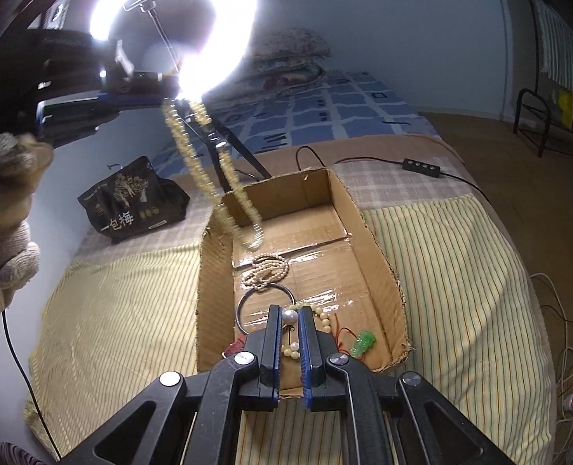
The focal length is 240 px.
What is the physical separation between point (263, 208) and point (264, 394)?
0.300 metres

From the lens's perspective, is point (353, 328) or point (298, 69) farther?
point (298, 69)

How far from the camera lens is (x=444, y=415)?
1.65 inches

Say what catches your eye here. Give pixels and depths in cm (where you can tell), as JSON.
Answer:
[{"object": "cardboard box", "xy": [377, 251], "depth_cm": 20.9}, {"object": "yellow striped cloth", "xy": [458, 290], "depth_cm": 20.9}, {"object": "coiled bead strand", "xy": [267, 269]}, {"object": "metal bangle", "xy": [244, 309]}, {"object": "white pearl", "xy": [290, 316]}, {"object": "necklace", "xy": [202, 173]}]

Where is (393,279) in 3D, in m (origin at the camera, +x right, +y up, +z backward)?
(0.089, -0.038, -0.181)

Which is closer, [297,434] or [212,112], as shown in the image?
[297,434]

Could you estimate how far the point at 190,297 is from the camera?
30.2 cm

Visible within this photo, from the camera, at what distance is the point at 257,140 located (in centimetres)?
65.0

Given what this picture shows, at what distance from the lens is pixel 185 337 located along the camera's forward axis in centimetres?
25.7

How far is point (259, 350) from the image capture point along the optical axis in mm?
82

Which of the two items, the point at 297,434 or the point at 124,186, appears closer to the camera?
the point at 297,434

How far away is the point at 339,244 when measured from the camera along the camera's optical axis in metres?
0.295

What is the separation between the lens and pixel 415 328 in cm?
20.1

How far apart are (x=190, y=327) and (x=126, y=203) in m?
0.303

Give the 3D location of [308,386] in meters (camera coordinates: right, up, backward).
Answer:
(0.007, -0.050, -0.066)

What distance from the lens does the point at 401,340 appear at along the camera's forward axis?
0.156 meters

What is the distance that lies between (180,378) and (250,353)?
2.7 cm

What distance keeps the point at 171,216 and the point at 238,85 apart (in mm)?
812
